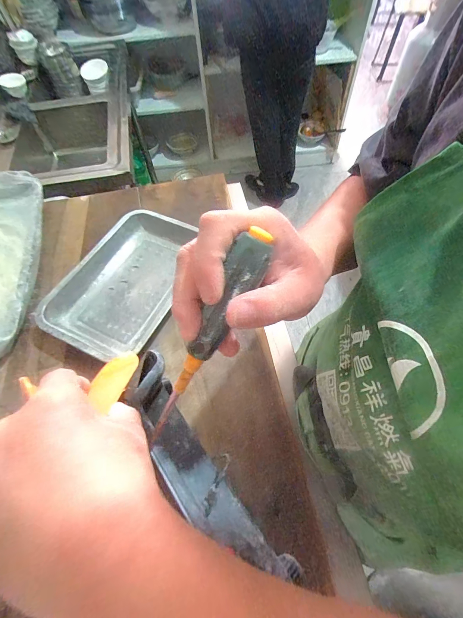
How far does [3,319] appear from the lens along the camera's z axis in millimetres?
533

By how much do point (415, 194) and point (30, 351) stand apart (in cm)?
60.1

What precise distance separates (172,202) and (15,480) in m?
0.662

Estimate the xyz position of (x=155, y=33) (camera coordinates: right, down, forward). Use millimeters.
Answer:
(-351, -1290, 1420)

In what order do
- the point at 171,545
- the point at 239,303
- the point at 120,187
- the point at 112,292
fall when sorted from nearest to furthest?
the point at 171,545
the point at 239,303
the point at 112,292
the point at 120,187

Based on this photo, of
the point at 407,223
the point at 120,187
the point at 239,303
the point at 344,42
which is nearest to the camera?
the point at 239,303

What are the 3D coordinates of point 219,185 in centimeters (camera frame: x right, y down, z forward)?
(-2.8, -30.2, 72.8)

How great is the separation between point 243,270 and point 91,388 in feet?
0.548

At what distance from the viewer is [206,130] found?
185.1 cm

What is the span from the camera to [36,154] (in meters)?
1.163

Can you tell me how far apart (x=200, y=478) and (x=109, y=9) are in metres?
1.864

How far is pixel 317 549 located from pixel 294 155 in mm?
1919

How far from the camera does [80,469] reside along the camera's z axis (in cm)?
13.8

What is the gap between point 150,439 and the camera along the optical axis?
0.777ft

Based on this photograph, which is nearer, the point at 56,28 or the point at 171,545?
the point at 171,545

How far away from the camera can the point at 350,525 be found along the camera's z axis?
14.29 inches

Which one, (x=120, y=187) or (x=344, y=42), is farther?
(x=344, y=42)

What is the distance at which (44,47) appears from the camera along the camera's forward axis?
1.367 metres

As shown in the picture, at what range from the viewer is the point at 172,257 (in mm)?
619

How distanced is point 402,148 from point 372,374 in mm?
197

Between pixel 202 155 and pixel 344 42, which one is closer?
pixel 344 42

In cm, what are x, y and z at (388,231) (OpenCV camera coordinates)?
(11.2, -5.5, 20.8)

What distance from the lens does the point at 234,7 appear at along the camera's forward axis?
48.58 inches
